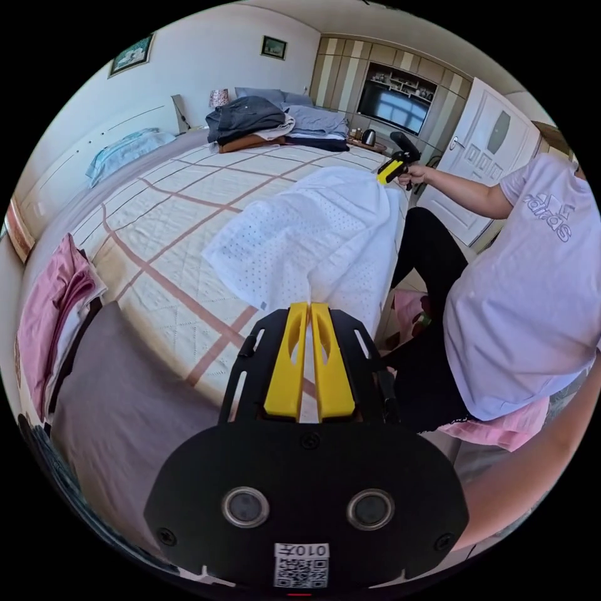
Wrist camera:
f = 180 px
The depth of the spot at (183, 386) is 15.9 cm.
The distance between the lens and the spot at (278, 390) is 6.9 cm.
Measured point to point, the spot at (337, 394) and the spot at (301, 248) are 23.8 cm apart.
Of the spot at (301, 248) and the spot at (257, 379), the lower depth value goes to the spot at (257, 379).
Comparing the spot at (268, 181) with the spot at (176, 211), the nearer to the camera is the spot at (176, 211).
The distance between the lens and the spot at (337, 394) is 6.7 cm.
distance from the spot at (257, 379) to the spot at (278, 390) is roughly 1.1 cm
